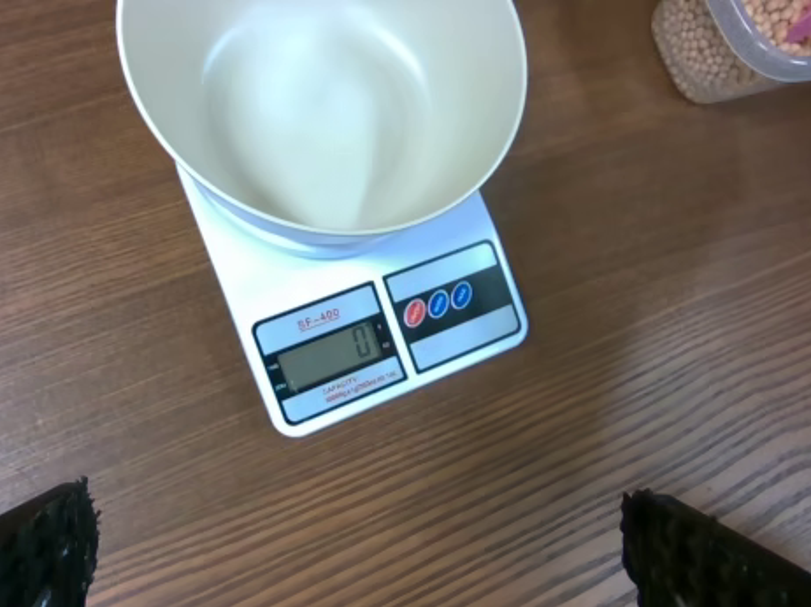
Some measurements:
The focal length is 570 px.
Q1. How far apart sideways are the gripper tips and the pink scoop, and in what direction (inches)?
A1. 9.7 to the right

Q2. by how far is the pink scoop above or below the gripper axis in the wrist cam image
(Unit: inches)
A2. 3.1 up

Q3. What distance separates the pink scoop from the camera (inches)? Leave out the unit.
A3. 12.8

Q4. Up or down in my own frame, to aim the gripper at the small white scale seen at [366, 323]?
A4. down

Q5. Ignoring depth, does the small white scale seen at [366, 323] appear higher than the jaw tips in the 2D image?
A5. yes

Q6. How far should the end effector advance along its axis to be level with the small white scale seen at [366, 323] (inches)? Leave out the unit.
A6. 7.7

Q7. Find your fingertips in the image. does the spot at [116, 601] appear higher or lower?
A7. lower

